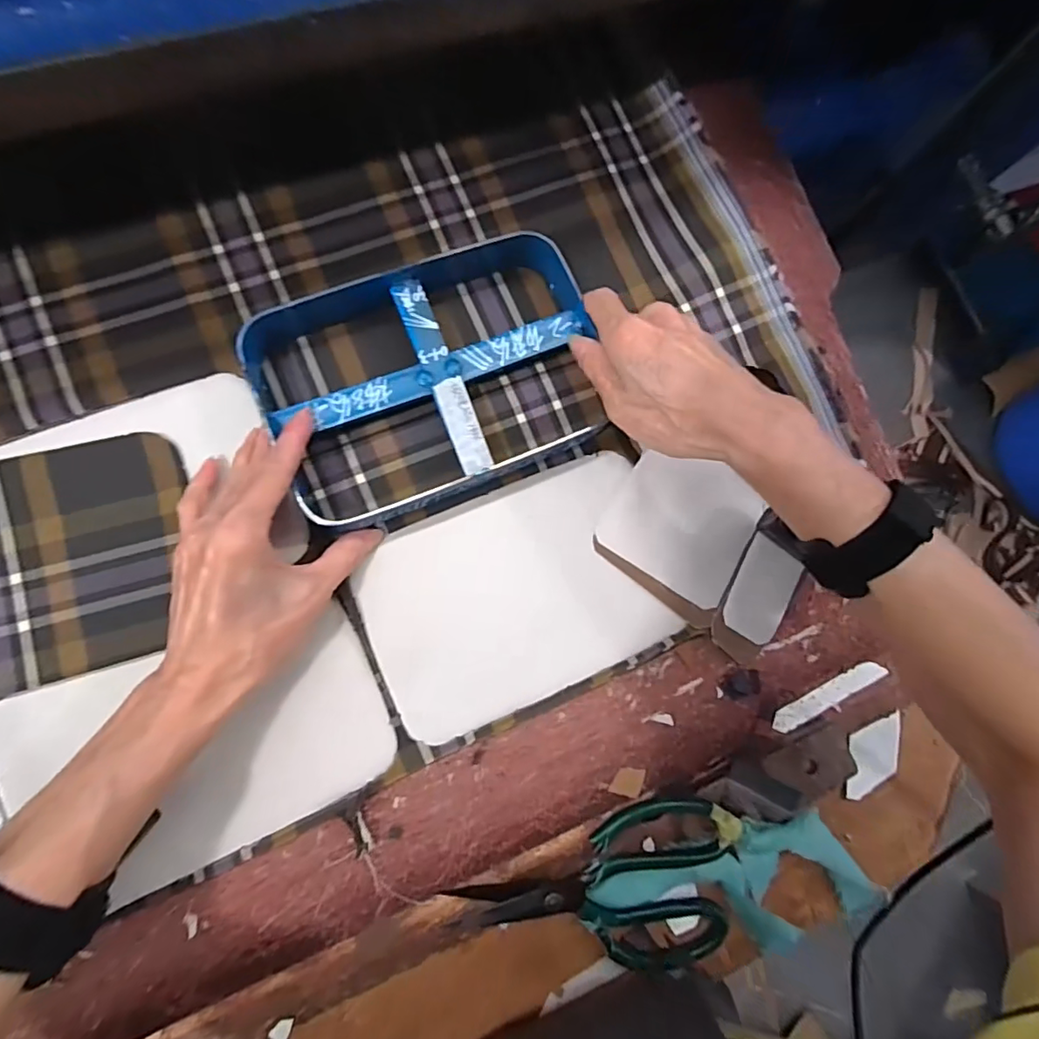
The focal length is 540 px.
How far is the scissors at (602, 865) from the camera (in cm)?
32.7
